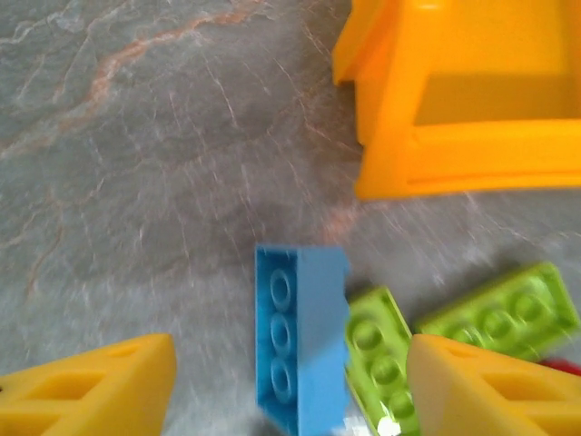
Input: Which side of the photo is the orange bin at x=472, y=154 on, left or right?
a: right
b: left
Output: a
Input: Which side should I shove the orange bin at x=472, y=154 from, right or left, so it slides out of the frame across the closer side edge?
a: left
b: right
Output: a
